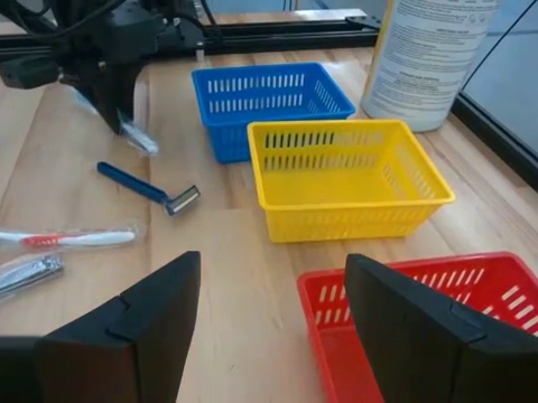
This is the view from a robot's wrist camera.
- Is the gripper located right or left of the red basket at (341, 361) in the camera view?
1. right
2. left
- 2
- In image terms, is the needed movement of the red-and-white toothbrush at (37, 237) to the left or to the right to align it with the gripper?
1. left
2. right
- 2
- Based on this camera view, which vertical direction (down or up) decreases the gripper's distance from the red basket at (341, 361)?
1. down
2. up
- 1
